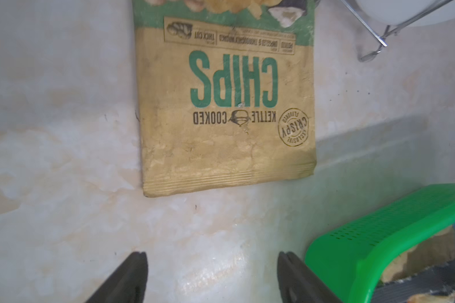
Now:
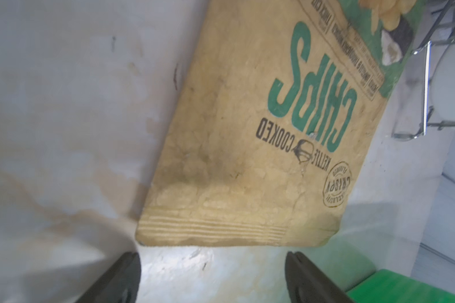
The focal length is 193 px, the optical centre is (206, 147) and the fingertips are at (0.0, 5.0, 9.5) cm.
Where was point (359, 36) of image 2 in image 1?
[246, 28]
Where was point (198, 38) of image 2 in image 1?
[139, 94]
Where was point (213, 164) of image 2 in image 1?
[172, 149]
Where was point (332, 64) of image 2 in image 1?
[234, 55]
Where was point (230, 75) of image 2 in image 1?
[160, 102]
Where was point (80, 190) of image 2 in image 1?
[115, 180]
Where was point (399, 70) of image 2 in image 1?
[308, 20]
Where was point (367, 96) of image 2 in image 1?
[287, 54]
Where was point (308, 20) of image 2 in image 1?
[197, 47]
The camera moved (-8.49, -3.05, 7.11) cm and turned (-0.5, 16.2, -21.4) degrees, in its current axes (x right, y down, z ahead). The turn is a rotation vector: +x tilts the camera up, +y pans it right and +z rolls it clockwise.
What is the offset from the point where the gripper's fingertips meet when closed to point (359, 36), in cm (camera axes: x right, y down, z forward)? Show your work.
Match in image 1: (246, 28)
Lens distortion: small
Corrected for the turn = (246, 28) rotated by (0.5, -16.2, 21.4) degrees = (231, 43)
Shift in x = 231 - 359 = -128 px
Pixels from centre = 231 - 206 = 25 px
Depth = (focal length * move right - pixels from centre * move ahead) / shift = (193 * (-8.49) - 25 * 7.11) / (-128) = (-1638.57 - 177.75) / (-128) = -1816.32 / (-128) = 14.2 cm
Right of the camera ≈ 11.2 cm
Down from the camera ≈ -7.7 cm
Offset = (right, down, depth) - fingertips = (11.2, -7.7, 14.2) - (0.0, 5.0, 9.5) = (11.2, -12.7, 4.7) cm
Between the fingers? no
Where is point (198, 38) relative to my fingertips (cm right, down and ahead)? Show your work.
Match in image 1: (139, 94)
Lens distortion: small
Corrected for the turn = (139, 94) rotated by (0.5, -16.2, 21.4) degrees = (100, 50)
Shift in x = 100 - 198 = -98 px
Pixels from centre = 100 - 206 = -106 px
Depth = (focal length * move right - pixels from centre * move ahead) / shift = (193 * (-8.49) - (-106) * 7.11) / (-98) = (-1638.57 - (-753.66)) / (-98) = -884.91 / (-98) = 9.0 cm
Right of the camera ≈ -0.4 cm
Down from the camera ≈ -4.8 cm
Offset = (right, down, depth) - fingertips = (-0.4, -4.8, 9.0) - (0.0, 5.0, 9.5) = (-0.4, -9.8, -0.5) cm
Between the fingers? no
